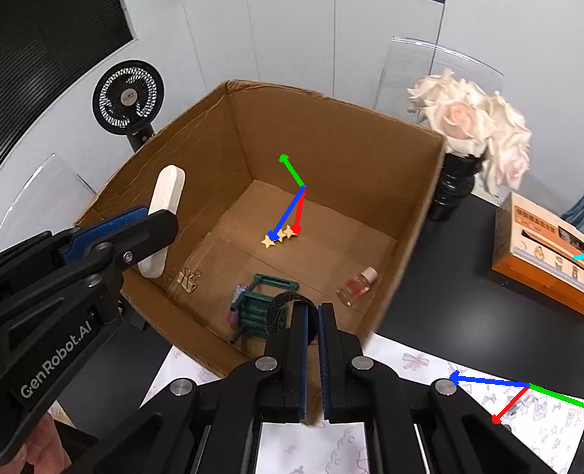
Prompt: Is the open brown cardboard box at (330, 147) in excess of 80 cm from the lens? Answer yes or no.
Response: no

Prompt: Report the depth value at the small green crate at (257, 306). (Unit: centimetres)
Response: approximately 33.9 cm

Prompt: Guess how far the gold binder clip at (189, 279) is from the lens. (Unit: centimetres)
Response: approximately 40.6 cm

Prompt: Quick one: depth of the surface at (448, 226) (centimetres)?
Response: approximately 43.1 cm

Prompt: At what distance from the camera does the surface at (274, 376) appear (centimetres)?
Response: approximately 7.4 cm

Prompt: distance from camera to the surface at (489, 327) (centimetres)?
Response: approximately 33.2 cm

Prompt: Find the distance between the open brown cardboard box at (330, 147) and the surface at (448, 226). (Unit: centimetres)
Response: approximately 27.1 cm

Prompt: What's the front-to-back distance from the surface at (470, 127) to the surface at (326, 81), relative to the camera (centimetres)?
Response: approximately 90.5 cm

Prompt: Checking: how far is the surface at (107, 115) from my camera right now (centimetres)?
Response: approximately 60.3 cm

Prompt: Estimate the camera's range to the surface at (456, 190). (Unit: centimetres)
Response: approximately 36.7 cm

